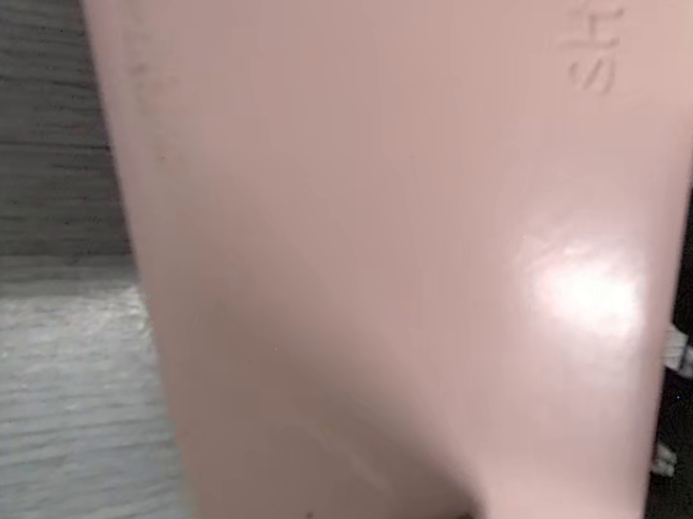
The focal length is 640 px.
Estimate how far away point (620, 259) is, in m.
0.08
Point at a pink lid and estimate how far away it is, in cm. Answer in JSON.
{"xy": [386, 57], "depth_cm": 6.8}
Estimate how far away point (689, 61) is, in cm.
7.1
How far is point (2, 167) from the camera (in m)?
0.11
